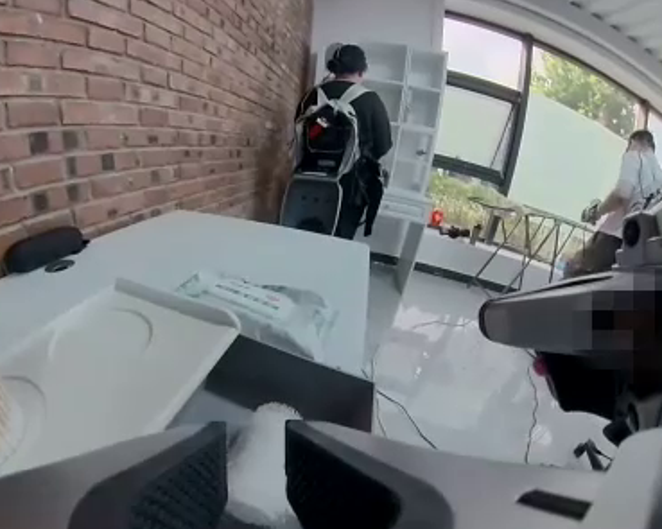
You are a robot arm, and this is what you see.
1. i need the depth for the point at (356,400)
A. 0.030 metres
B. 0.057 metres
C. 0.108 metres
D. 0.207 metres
D.
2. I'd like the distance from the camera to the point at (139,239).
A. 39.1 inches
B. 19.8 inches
B.
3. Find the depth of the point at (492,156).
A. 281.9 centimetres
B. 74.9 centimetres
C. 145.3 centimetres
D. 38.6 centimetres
A.
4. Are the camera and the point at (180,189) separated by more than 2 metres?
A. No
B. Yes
A.
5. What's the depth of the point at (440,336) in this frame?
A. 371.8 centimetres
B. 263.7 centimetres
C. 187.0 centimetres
C.
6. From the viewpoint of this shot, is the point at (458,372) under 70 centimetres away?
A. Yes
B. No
B.
